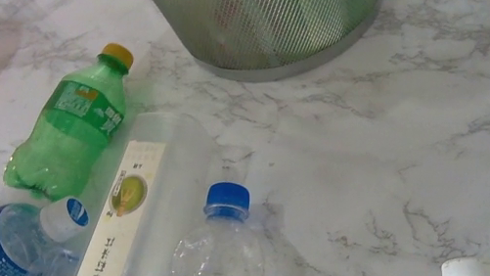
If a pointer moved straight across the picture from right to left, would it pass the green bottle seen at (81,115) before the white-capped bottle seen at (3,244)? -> yes
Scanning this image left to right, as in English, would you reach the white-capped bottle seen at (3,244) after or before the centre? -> before
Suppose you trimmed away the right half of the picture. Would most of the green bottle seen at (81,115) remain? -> yes
